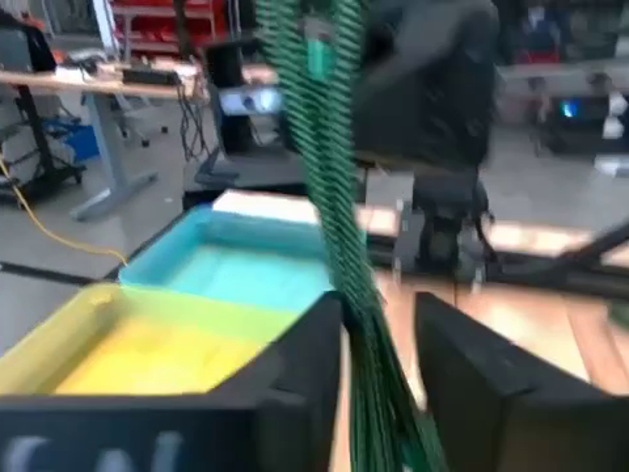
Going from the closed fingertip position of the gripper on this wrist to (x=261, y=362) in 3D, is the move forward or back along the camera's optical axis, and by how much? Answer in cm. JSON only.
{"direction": "back", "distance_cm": 4.0}

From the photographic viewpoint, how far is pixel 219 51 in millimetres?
194

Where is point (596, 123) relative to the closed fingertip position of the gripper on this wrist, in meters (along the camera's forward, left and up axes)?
(0.046, -0.091, 0.063)

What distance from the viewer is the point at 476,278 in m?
0.547

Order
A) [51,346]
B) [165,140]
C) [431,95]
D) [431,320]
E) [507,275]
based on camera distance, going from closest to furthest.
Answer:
[431,320], [431,95], [51,346], [507,275], [165,140]

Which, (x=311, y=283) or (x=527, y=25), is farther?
(x=311, y=283)

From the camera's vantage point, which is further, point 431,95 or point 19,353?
point 19,353

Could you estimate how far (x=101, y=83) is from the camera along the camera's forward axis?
204.6 centimetres

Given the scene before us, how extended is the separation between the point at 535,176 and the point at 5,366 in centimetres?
348.5

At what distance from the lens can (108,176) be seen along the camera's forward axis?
284.8cm

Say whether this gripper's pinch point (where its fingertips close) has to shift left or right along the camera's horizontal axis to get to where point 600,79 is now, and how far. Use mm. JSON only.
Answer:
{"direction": "right", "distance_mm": 88}

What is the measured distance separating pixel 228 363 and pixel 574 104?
0.394 metres

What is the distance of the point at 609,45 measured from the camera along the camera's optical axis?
0.147 m

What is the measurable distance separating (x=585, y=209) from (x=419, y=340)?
3.161 m

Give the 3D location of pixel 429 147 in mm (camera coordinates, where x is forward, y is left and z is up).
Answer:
(139, -38, 29)

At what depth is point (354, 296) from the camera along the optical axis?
101 mm

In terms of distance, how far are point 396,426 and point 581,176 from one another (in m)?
3.745

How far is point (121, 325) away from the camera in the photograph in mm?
488

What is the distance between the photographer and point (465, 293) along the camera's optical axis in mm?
548

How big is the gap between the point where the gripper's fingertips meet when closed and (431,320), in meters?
0.022

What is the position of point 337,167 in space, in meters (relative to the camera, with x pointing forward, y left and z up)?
(0.097, -0.005, 0.016)

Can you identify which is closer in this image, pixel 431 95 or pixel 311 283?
pixel 431 95

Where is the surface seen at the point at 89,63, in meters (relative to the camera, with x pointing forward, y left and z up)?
(2.298, 1.173, 0.903)

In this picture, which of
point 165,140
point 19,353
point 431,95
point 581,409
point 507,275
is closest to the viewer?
point 581,409

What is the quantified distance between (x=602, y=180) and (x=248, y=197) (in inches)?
129.47

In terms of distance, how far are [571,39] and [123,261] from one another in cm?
233.6

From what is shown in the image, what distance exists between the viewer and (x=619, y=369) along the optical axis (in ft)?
1.408
